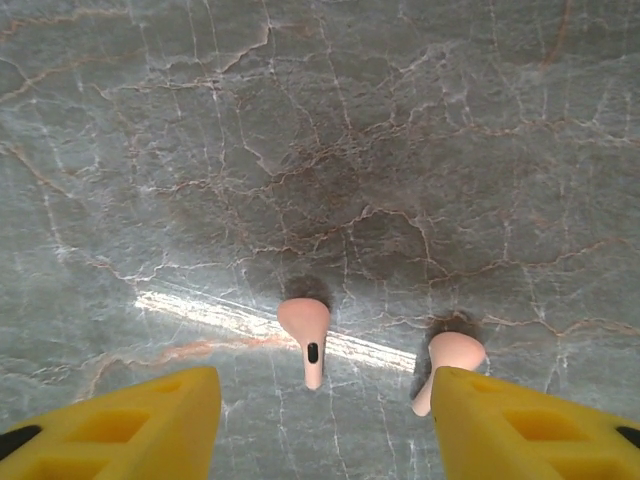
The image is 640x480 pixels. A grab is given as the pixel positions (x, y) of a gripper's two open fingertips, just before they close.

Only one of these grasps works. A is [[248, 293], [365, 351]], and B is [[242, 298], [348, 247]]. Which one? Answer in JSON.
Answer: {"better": "A", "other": "slips"}

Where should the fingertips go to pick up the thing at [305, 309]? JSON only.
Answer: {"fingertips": [[232, 281], [381, 384]]}

